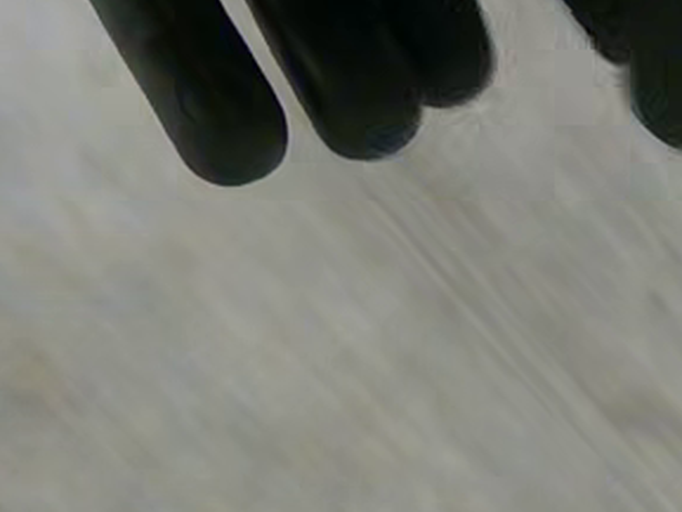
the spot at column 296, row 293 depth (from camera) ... 650 mm.
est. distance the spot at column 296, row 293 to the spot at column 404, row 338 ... 81 mm.
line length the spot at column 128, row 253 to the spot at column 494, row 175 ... 259 mm.
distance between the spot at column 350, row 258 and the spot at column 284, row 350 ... 76 mm.
